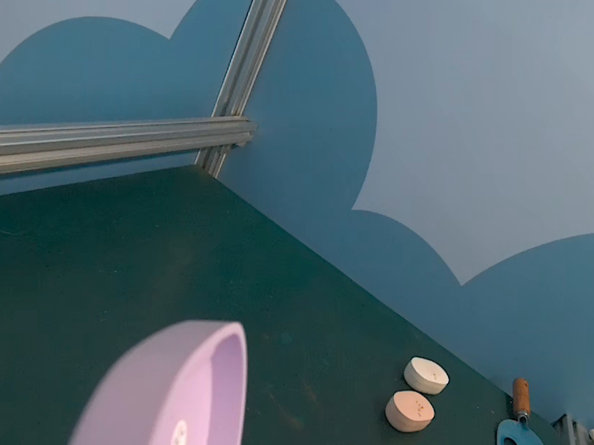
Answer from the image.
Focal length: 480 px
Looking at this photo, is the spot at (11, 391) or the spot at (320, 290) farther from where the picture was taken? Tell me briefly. The spot at (320, 290).
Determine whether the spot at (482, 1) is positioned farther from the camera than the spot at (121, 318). Yes.
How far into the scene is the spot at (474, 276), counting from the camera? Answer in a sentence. It's roughly 73.6 centimeters from the lens.
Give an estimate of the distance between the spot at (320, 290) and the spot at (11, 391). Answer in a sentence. My estimate is 41.0 centimeters.
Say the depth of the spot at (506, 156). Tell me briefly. Maybe 68.5 centimeters.
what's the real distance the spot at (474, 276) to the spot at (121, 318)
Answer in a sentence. I get 52.3 centimeters.
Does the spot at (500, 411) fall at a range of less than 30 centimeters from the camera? No.
